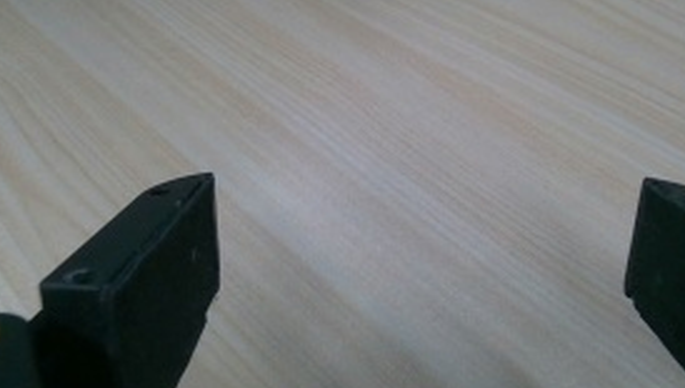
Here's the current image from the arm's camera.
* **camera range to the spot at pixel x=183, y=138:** 17.0 cm
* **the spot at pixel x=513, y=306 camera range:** 13.8 cm
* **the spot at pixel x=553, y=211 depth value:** 15.2 cm
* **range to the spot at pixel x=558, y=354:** 13.1 cm
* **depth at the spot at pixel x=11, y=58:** 19.1 cm
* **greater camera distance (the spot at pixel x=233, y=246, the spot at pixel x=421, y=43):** The spot at pixel x=421, y=43
